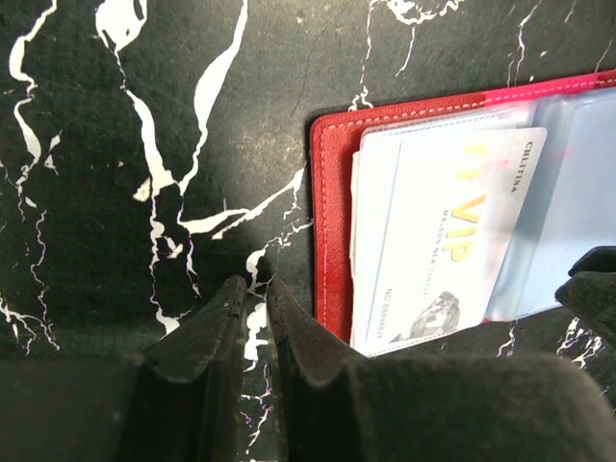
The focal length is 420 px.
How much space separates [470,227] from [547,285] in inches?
2.21

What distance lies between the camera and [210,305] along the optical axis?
4.36 inches

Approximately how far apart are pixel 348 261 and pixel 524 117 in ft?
0.244

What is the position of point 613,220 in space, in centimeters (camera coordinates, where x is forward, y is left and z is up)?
(17.7, -12.0, 0.4)

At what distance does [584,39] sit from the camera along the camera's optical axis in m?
0.144

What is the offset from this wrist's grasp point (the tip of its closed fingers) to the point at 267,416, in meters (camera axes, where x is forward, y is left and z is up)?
(0.040, -0.001, -0.066)

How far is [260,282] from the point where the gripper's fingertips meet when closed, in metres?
0.003

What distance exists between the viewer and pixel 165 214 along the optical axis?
0.126 metres

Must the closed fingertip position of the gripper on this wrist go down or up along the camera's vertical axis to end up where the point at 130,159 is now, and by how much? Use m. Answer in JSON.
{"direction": "up", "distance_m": 0.040}

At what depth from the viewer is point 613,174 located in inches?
6.53

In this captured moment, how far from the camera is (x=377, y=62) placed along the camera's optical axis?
12.5 cm

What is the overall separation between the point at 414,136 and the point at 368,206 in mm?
26

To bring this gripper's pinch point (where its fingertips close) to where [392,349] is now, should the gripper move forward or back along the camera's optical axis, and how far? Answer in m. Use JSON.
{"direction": "forward", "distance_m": 0.029}

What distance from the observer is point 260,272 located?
0.487 feet

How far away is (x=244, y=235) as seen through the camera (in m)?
0.139

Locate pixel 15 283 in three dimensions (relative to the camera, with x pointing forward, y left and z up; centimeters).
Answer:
(12.1, 9.2, -1.7)

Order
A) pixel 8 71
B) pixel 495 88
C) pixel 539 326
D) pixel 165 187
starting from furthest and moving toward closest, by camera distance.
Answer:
pixel 539 326
pixel 495 88
pixel 165 187
pixel 8 71

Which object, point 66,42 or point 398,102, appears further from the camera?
point 398,102

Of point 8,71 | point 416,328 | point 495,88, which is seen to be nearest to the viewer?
point 8,71

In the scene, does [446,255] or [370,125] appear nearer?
[370,125]

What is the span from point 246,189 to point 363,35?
0.183 ft

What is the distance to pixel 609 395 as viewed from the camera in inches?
10.79

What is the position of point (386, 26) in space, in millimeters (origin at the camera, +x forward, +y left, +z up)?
(121, -22, 58)

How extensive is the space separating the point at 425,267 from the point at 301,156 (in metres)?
0.065

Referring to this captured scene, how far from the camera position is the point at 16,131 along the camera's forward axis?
0.102 meters

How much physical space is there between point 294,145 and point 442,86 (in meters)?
0.051

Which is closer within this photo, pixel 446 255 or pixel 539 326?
pixel 446 255
